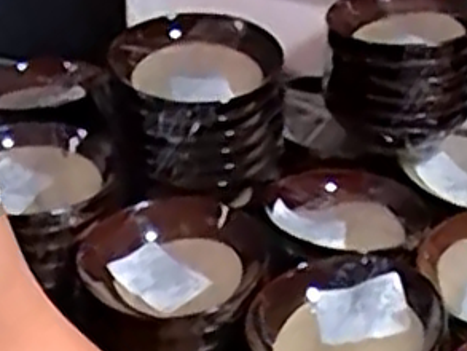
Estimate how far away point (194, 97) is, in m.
0.758
